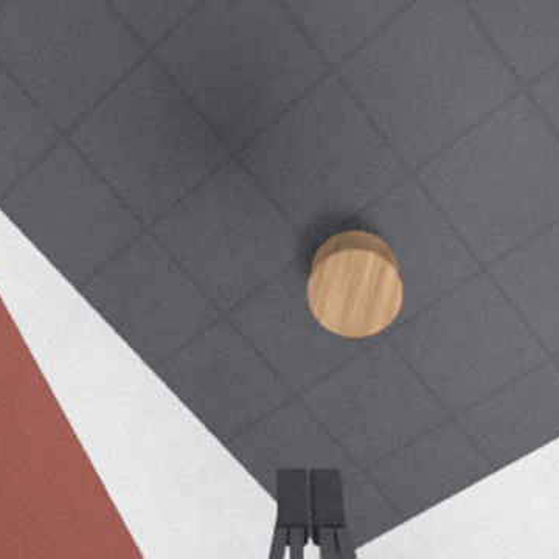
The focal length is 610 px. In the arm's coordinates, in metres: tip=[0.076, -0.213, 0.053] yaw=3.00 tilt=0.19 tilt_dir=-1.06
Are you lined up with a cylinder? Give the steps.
Cylinder: pixel (354, 284)
Spot straight below the gripper: (327, 303)
Offset right in the picture ≈ 0.010 m
Offset up in the picture ≈ 0.007 m
Picture right, in the arm's axes = (cos(yaw), sin(yaw)) = (cos(3.00), sin(3.00)) = (-0.990, 0.141)
Picture up, in the arm's axes = (-sin(yaw), cos(yaw)) = (-0.141, -0.990)
Move = offset right × picture right + offset up × picture up = 0.010 × (-0.990, 0.141) + 0.007 × (-0.141, -0.990) = (-0.011, -0.006) m
New position = tip + move = (0.076, -0.213) + (-0.011, -0.006) = (0.065, -0.219) m
Length of the move = √((-0.011)² + (-0.006)²) = 0.013 m
Lined up (within 0.02 m)? 0.013 < 0.02, so yes
